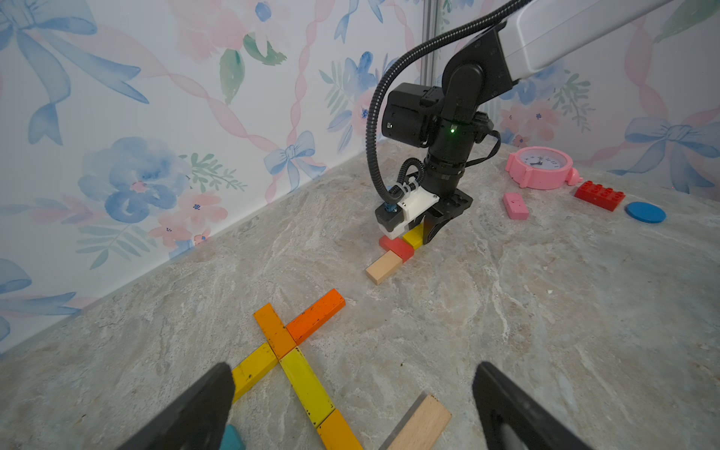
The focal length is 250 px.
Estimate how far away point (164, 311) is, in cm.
42.5
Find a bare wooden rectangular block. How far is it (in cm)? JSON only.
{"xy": [386, 266], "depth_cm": 42.0}
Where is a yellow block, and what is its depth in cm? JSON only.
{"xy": [311, 392], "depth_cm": 30.0}
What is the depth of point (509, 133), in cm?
71.3
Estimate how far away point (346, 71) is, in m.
0.630
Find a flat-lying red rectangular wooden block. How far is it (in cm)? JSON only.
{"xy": [306, 324], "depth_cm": 36.3}
